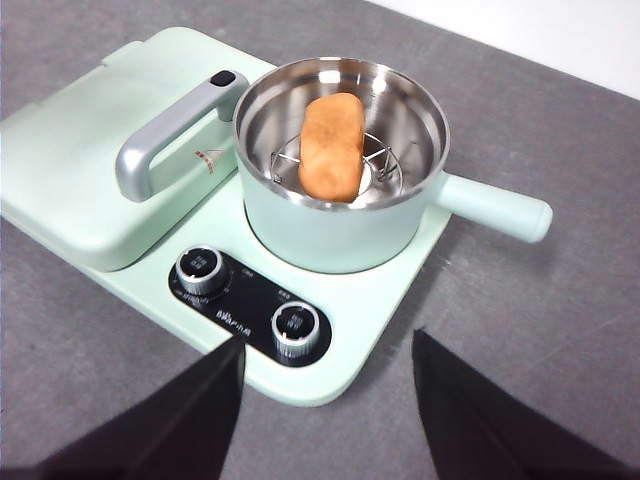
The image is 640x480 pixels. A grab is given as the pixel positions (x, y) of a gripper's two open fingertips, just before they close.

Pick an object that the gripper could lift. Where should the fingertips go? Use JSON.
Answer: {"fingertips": [[176, 251], [232, 296]]}

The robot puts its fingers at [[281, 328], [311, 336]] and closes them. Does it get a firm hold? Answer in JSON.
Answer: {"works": false, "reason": "too_narrow"}

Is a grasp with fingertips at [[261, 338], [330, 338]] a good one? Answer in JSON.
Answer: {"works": true}

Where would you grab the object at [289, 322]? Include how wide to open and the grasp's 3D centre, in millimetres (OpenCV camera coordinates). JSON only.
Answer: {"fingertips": [[258, 332], [333, 333]], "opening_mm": 53, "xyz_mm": [-22, 67, 319]}

